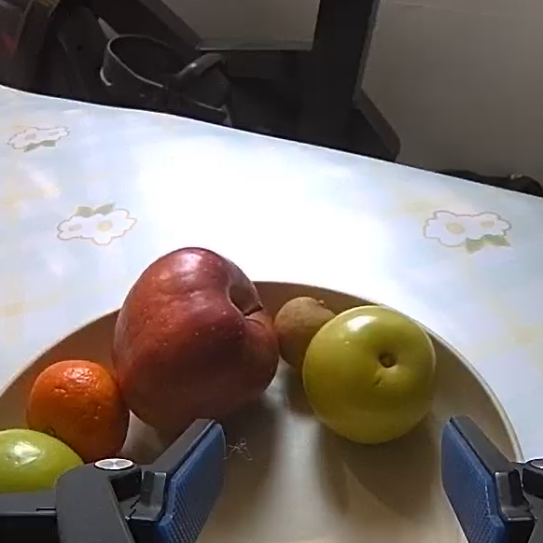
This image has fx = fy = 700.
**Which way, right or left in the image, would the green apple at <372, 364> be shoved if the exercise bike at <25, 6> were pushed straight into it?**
right

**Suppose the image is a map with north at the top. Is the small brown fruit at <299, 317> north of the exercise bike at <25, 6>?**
no

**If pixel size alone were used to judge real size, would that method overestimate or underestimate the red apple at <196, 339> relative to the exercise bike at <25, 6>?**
overestimate

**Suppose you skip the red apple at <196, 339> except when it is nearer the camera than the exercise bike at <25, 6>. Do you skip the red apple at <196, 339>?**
no

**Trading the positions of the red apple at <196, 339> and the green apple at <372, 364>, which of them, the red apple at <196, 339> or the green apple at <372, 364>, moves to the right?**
the red apple

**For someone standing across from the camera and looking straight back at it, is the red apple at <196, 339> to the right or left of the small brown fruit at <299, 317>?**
right

